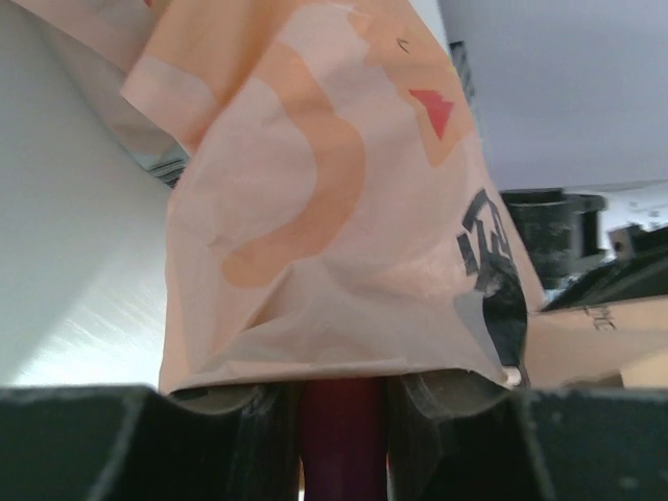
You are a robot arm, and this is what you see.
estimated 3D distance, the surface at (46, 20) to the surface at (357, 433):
15 cm
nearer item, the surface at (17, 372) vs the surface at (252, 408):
the surface at (252, 408)
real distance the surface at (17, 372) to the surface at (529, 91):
69 cm
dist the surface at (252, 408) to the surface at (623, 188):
82 cm
